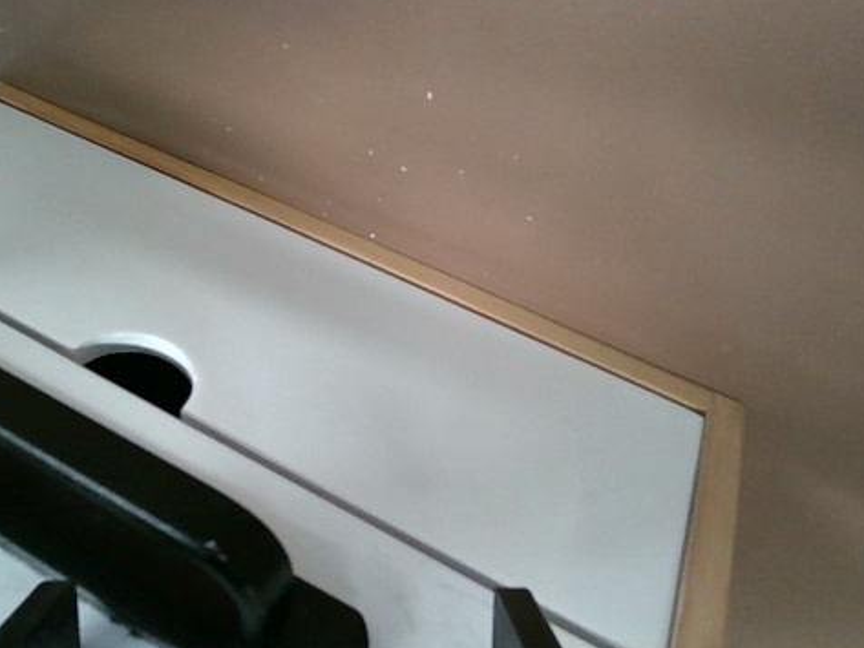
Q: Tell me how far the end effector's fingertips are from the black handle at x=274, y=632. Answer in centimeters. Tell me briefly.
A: The distance from the fingertips to the black handle at x=274, y=632 is 1.7 cm.
